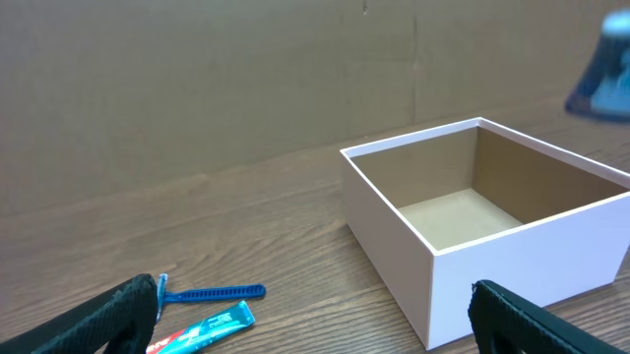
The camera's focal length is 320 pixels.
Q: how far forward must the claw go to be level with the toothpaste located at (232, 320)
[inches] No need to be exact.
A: roughly 5 in
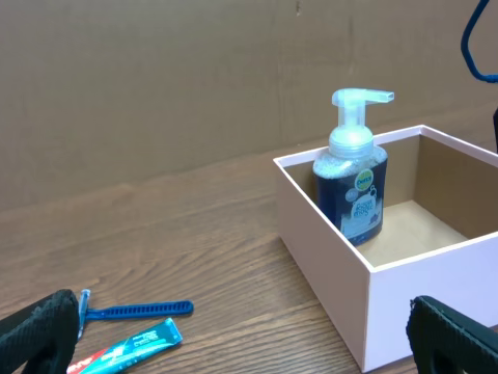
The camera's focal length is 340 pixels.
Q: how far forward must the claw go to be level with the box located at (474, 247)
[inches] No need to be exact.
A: roughly 4 in
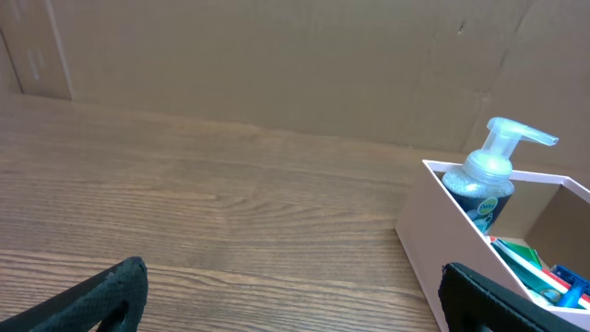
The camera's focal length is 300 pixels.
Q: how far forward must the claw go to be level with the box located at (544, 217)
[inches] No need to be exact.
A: roughly 9 in
